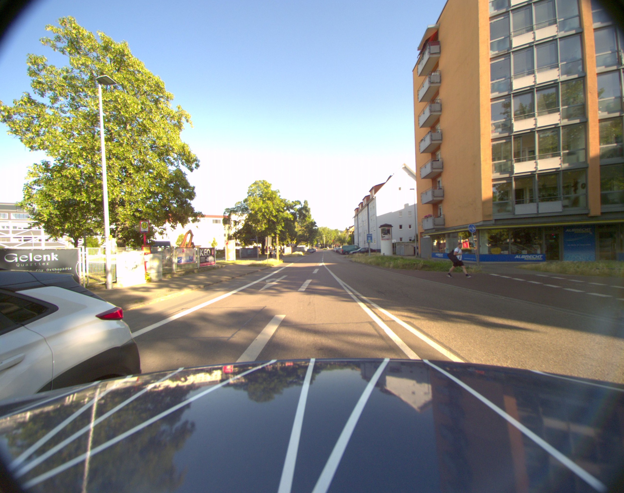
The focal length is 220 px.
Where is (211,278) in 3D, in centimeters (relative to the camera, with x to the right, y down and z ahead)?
(-609, 179, 1310)

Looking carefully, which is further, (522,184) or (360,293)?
(522,184)

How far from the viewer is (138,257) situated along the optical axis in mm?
10353

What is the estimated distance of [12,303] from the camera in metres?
1.39

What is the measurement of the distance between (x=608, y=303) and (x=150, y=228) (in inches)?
721

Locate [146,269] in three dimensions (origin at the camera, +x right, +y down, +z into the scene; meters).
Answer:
(-8.42, 1.01, 11.08)

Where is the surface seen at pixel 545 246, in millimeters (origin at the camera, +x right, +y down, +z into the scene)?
(15671, -193, 14814)

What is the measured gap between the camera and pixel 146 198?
41.6ft

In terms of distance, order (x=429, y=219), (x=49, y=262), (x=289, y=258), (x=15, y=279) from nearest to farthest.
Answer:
(x=15, y=279) → (x=49, y=262) → (x=429, y=219) → (x=289, y=258)

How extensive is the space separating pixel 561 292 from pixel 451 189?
14.6 m

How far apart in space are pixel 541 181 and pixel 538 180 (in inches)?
8.1

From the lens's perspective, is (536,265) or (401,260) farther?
(401,260)

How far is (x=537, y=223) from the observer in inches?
556

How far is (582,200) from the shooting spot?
45.2 feet

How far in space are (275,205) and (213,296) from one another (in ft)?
53.2

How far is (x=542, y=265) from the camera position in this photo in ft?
41.6

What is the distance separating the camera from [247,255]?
37995 mm

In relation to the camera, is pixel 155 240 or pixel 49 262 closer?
pixel 49 262

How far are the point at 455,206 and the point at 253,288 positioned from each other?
18.8 m

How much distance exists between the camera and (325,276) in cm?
1322

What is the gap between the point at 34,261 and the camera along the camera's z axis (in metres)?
7.23

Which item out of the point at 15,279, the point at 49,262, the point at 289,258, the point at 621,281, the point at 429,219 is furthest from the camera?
the point at 289,258

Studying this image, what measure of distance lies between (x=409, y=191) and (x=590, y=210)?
116 ft
